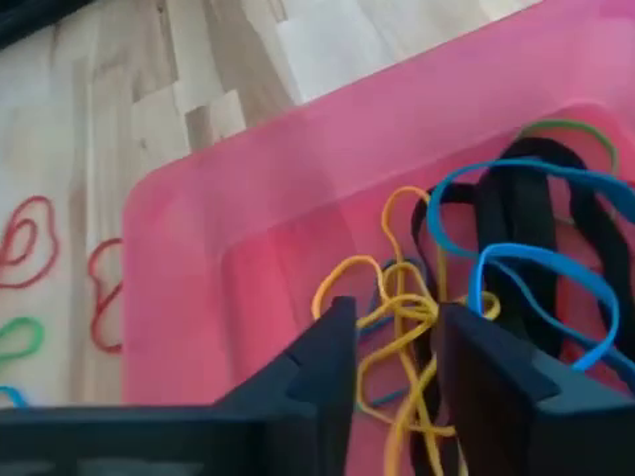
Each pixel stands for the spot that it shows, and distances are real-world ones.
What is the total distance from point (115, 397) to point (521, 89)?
0.276 meters

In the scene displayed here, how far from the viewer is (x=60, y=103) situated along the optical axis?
40.7 cm

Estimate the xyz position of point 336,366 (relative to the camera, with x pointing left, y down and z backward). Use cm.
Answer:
(-0.3, 2.1, -7.1)

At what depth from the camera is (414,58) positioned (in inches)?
7.52

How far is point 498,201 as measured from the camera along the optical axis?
0.191 m

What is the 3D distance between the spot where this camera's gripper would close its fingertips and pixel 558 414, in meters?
0.058

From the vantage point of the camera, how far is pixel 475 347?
0.243ft

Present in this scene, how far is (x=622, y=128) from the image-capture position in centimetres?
20.7

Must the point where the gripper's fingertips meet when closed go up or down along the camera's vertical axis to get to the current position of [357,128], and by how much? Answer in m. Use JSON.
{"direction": "up", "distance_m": 0.074}

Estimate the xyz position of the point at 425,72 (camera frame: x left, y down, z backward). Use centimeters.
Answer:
(-5.1, -7.8, -19.7)

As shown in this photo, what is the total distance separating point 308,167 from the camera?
0.755 ft

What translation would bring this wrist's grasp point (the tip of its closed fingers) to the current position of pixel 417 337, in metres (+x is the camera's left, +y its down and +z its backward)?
(-0.026, 0.028, -0.090)

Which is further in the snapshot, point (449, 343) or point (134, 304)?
point (134, 304)

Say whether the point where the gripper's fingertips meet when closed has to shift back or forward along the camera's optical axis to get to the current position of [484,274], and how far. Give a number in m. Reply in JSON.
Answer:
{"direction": "forward", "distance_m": 0.071}

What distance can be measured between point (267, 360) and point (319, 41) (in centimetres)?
23.4

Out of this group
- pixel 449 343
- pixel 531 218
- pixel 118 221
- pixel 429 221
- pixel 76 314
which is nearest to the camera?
pixel 449 343

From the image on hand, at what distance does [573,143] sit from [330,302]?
0.153 m

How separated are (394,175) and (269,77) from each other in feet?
0.458

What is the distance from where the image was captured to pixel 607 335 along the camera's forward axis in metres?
0.161

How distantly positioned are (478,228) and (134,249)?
159 mm

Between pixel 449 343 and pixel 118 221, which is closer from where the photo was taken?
pixel 449 343

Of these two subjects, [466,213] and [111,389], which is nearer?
[466,213]

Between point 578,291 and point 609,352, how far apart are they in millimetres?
30

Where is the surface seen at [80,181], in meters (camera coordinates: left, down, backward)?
(0.180, -0.043, -0.347)

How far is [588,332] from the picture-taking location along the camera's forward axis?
17.1 centimetres

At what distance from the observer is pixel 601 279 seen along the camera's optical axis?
0.162m

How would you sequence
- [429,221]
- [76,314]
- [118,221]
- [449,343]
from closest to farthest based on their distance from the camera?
[449,343] < [429,221] < [76,314] < [118,221]
